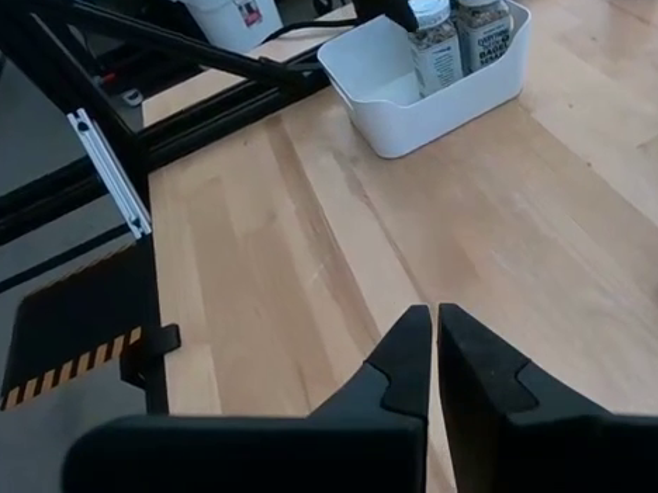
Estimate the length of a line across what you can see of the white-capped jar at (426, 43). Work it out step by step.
Real span ≈ 4.7 cm
Endpoints: (410, 47), (457, 38)
Span in the image = √((457 − 410)² + (47 − 38)²) = 48 px
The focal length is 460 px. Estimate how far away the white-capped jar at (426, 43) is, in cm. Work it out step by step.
Depth = focal length × real span / span in the image = 460 × 4.7 / 48 = 45.0 cm
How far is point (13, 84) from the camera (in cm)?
296.2
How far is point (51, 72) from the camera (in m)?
0.46
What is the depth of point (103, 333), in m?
1.51
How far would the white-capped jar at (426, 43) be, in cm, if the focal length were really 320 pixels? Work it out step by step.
Depth = focal length × real span / span in the image = 320 × 4.7 / 48 = 31.3 cm
